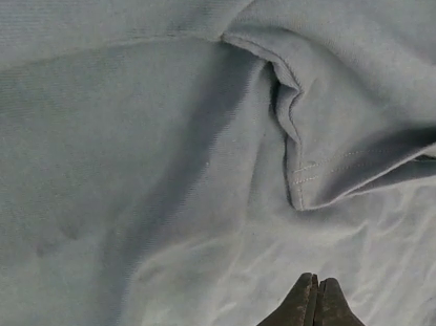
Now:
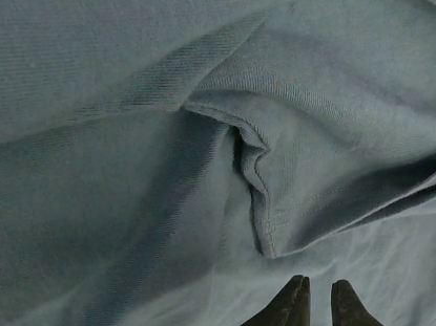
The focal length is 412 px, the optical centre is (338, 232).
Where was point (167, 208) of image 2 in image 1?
[204, 140]
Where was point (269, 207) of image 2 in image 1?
[301, 157]
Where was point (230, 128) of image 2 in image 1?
[265, 64]
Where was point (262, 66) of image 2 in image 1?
[297, 4]
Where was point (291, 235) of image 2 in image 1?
[320, 189]
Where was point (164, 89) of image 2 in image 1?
[205, 16]
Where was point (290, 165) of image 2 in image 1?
[323, 115]
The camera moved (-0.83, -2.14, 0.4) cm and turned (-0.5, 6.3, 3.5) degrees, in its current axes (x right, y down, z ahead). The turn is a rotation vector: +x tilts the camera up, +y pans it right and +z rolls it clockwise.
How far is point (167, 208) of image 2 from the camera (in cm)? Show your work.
Match in image 1: (204, 140)
Lens distortion: small
Corrected for the turn = (204, 140) rotated by (0.5, -6.3, -3.5) degrees = (146, 142)
Shift in y = 142 - 208 = -66 px
Pixels from centre = 142 - 232 = -90 px
Depth = (focal length * move down - pixels from centre * move ahead) / shift = (412 * (-2.14) - (-90) * 0.4) / (-66) = (-881.68 - (-36)) / (-66) = -845.68 / (-66) = 12.8 cm
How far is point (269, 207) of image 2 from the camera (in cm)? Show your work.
Match in image 1: (301, 157)
Lens distortion: small
Corrected for the turn = (301, 157) rotated by (0.5, -6.3, -3.5) degrees = (250, 156)
Shift in y = 156 - 207 = -51 px
Pixels from centre = 156 - 232 = -76 px
Depth = (focal length * move down - pixels from centre * move ahead) / shift = (412 * (-2.14) - (-76) * 0.4) / (-51) = (-881.68 - (-30.4)) / (-51) = -851.28 / (-51) = 16.7 cm
